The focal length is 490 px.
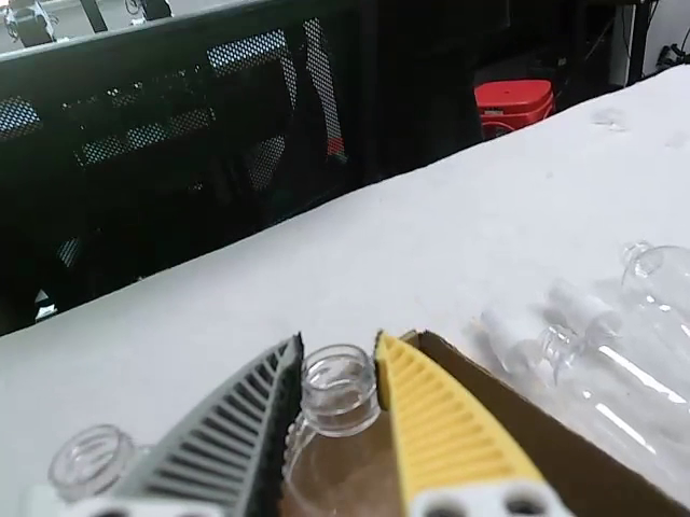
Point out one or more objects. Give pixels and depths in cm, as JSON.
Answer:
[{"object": "bottle", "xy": [340, 393], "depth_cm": 13.0}]

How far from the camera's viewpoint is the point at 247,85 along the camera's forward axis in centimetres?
53.2

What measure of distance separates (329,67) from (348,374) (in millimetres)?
513

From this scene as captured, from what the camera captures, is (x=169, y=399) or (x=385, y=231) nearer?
(x=169, y=399)

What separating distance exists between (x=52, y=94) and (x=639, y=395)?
0.511 metres

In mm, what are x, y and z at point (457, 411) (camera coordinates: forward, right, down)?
(100, 23, 31)

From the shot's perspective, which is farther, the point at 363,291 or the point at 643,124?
the point at 643,124

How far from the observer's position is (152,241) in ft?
1.924

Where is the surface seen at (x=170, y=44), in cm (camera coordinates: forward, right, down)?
(46.4, -16.6, -20.6)

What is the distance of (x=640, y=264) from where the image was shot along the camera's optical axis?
345 mm

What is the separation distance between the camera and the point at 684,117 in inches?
21.07

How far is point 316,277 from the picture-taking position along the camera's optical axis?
440mm

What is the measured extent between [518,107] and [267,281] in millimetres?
1653

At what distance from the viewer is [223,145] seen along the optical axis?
0.562m

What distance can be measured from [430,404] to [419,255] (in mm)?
328

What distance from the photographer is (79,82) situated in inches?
17.58

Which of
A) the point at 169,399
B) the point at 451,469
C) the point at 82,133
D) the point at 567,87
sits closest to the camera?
the point at 451,469

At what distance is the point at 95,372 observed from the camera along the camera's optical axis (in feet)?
1.336
